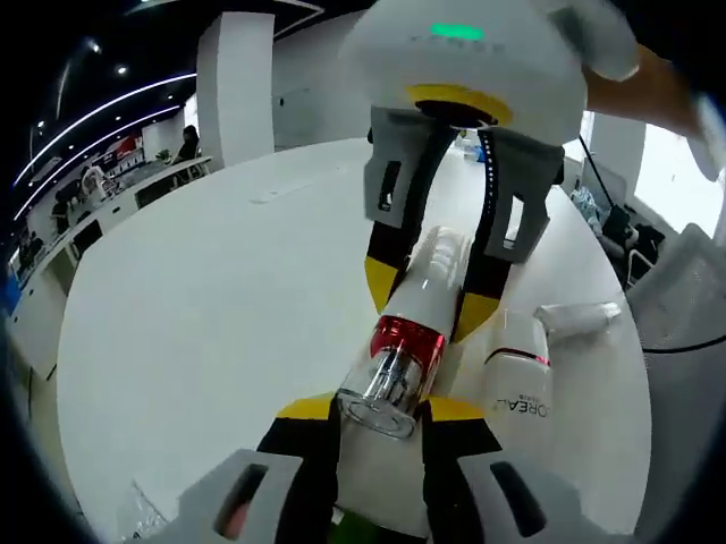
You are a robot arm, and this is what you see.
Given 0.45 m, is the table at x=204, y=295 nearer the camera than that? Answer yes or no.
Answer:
yes
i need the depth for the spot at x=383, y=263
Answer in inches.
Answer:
5.3 in
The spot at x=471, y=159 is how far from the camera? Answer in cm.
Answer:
82.6 cm
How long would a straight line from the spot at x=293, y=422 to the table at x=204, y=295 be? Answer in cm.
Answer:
17.5 cm
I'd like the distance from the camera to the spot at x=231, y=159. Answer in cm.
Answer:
190.6 cm
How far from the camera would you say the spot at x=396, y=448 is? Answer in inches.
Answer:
4.0 in
